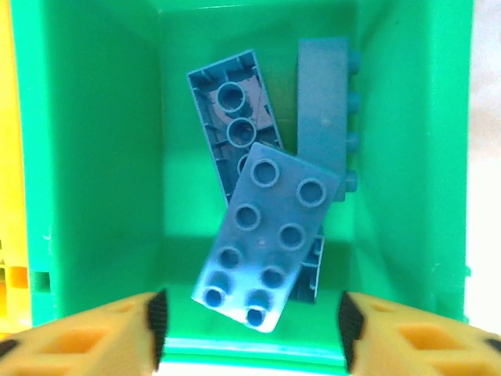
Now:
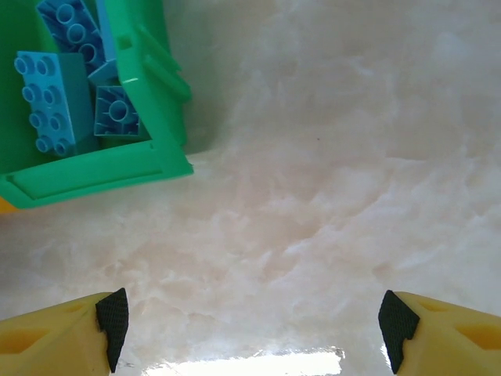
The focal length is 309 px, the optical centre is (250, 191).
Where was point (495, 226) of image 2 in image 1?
out of view
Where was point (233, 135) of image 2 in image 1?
hidden
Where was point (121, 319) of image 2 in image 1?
on the gripper
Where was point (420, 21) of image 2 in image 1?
out of view
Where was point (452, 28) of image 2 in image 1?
out of view
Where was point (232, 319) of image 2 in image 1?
out of view
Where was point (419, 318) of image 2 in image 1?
on the gripper
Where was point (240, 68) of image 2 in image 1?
hidden
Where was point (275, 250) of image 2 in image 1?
out of view
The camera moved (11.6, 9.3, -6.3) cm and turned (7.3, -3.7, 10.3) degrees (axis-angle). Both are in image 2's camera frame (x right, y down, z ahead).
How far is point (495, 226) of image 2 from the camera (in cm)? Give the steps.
Match in image 1: out of view, so can't triangulate
Depth by eye ≈ 17.5 cm
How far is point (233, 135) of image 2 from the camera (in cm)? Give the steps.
Match in image 1: hidden, so can't triangulate
Depth by eye ≈ 20.5 cm
